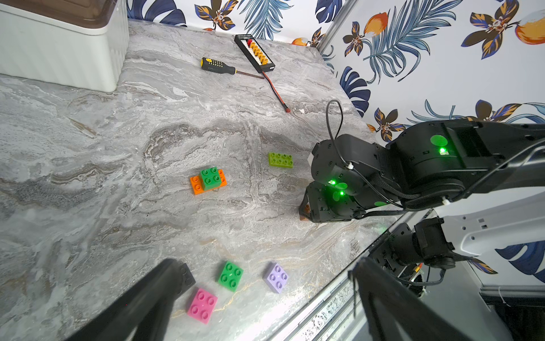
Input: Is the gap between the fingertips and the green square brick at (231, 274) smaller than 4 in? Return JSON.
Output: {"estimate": false}
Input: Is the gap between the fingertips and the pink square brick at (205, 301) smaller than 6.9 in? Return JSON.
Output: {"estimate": false}
